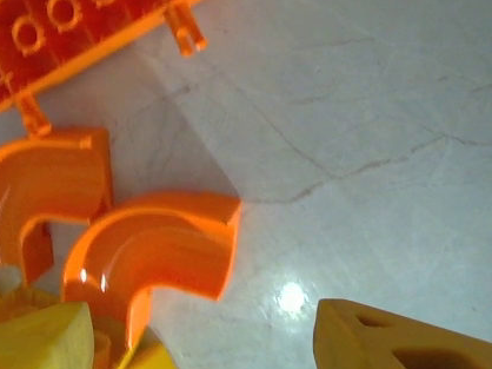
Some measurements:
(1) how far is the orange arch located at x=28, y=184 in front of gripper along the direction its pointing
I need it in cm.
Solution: Roughly 8.5 centimetres.
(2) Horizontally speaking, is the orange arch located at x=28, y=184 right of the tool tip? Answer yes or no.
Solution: no
